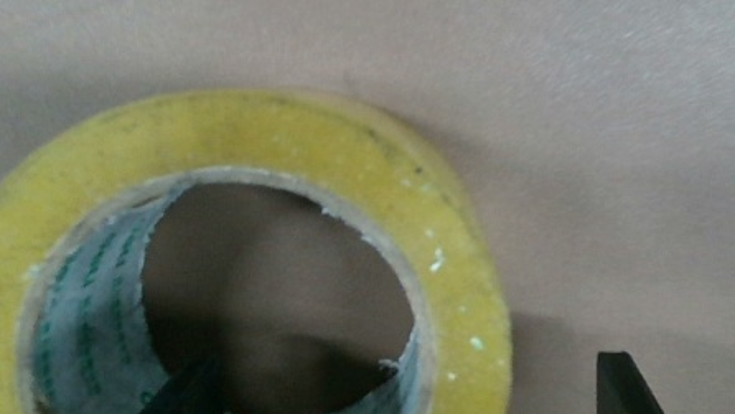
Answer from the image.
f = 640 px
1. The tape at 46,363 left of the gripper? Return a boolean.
true
